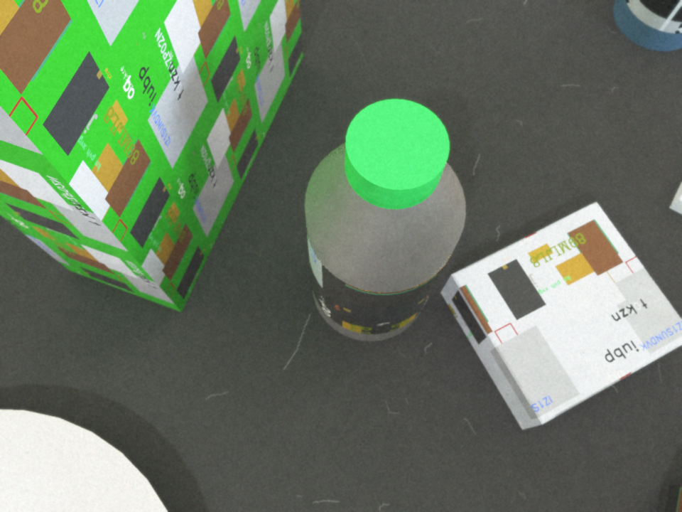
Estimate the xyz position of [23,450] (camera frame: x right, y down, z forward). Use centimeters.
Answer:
(-13.5, 8.2, 25.6)

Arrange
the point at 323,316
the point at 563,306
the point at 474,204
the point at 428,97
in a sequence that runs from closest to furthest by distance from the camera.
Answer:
the point at 563,306
the point at 323,316
the point at 474,204
the point at 428,97

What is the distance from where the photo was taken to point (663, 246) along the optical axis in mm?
310

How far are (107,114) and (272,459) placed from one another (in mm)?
168

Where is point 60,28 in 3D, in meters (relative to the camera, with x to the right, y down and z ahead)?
(-0.066, -0.053, 0.142)

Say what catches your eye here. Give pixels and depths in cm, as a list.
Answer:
- bottle (382, 220): 18.7 cm

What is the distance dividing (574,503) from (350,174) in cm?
18.9

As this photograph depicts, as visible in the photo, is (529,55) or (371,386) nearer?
(371,386)

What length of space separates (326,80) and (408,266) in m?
0.178

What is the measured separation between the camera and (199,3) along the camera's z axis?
0.205 m

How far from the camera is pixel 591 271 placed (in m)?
0.273

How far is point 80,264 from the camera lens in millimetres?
272

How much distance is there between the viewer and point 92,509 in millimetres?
253

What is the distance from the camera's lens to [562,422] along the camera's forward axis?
0.913 feet

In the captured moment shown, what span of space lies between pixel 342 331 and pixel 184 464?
0.303ft

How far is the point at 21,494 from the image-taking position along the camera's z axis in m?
0.258

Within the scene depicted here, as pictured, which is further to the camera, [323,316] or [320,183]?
[323,316]

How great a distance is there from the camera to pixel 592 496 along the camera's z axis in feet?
0.877
